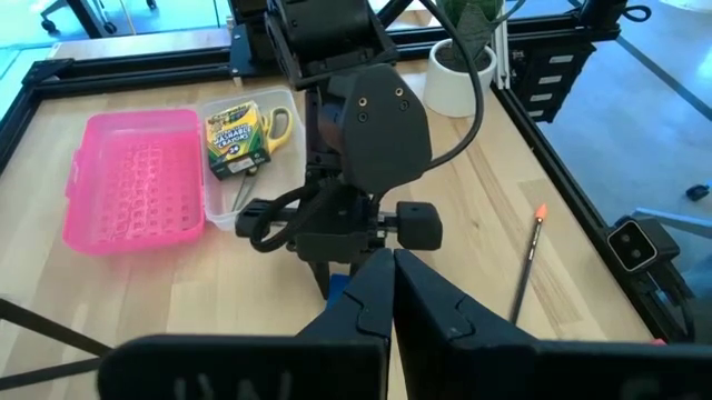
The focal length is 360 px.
Input: Are my finger tips less than 60 centimetres off from the scissors? (Y/N)
Output: Y
Input: How far are the fingers' ends from the pencil? Measure in centimeters.
Output: 38.4
